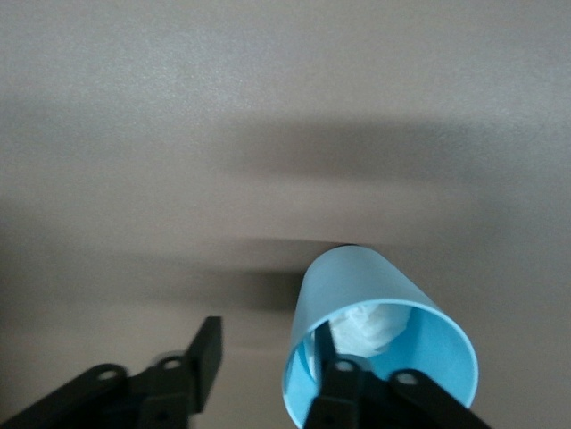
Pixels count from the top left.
[request] Estimate the distance from the camera to the point at (447, 273). [cm] Just the number.
[reply] 21.1
[request] Estimate the distance from the camera to the crumpled white wad near (366, 325). [cm] Just the number.
[reply] 18.5
[request] Estimate the distance from the camera to the point at (450, 193). [cm] Just the number.
[reply] 19.7
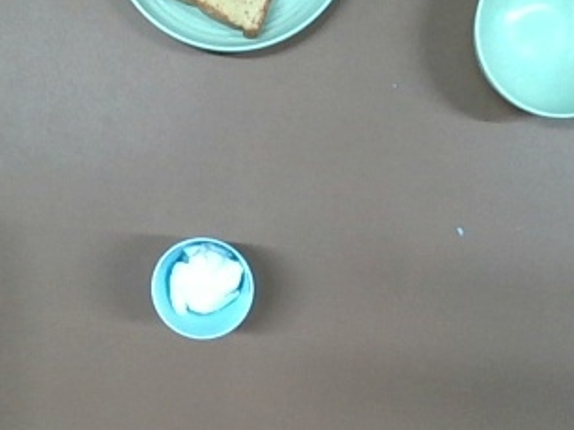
[request] Estimate the distance from the camera to the green bowl near (565, 23). [cm] Just the number.
[reply] 61.0
[request] Estimate the distance from the camera to the point at (554, 298). [cm] Just the number.
[reply] 63.4
[request] Estimate the distance from the camera to the point at (507, 225). [cm] Just the number.
[reply] 62.9
